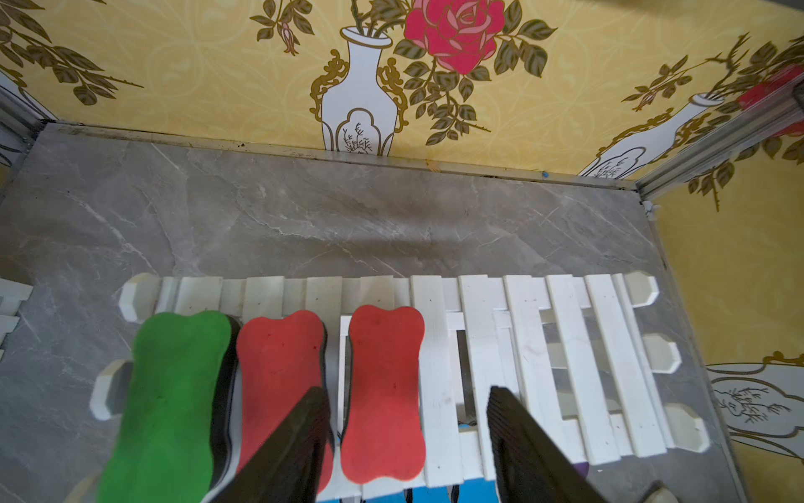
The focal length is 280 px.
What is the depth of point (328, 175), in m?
0.508
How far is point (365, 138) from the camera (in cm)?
52.4
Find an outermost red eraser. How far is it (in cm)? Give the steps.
Location: (383, 439)
Edge pixels: (350, 394), (418, 394)
Apparent size = 418 - 350 = 68 px
Physical size ≈ 3.2 cm
Depth = focal length · physical size / apparent size = 280 · 3.2 / 68 = 13.2 cm
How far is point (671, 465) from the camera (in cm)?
43.7
